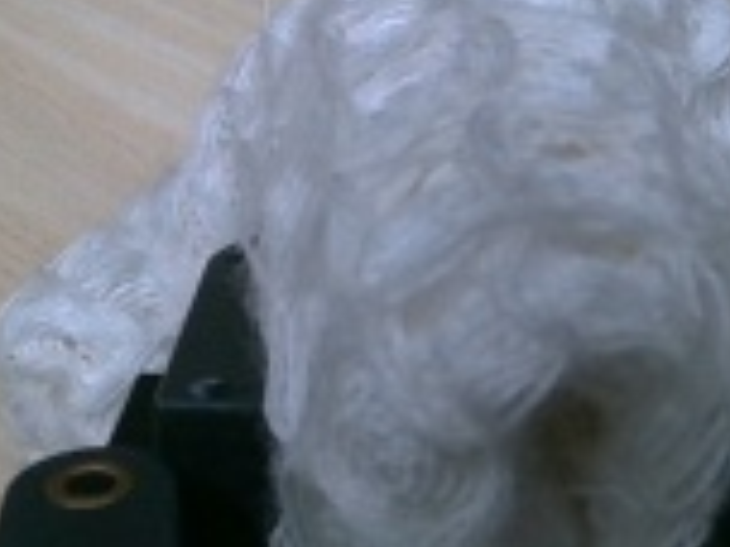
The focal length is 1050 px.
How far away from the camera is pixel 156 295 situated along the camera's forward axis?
10.1 centimetres

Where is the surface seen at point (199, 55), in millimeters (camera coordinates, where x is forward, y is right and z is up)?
(160, -26, 34)

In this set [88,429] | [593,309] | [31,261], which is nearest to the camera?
[593,309]

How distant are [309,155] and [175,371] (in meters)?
0.02

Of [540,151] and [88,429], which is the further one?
[88,429]

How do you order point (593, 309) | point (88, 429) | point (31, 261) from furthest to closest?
1. point (31, 261)
2. point (88, 429)
3. point (593, 309)

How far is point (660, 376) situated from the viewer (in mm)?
67

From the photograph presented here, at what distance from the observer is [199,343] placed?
3.13 inches

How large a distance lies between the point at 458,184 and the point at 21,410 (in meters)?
0.06

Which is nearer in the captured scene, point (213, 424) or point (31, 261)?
point (213, 424)

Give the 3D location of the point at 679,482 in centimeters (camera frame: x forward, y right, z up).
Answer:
(7.1, 2.1, -1.4)

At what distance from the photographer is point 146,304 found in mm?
101

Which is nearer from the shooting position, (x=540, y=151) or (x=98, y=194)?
(x=540, y=151)

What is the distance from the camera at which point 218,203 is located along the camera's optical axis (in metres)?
0.10

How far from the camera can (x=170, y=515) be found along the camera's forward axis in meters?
0.07

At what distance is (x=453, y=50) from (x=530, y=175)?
0.62 inches

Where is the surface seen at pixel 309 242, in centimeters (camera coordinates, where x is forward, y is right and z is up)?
(7.6, -0.4, 0.2)

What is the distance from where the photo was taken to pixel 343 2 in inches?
3.52

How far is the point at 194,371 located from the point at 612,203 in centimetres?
3.2

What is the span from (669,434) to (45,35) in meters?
0.12

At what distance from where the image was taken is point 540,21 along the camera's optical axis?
0.08 m

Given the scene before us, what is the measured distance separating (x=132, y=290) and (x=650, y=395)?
2.14 inches

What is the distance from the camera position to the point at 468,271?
67mm
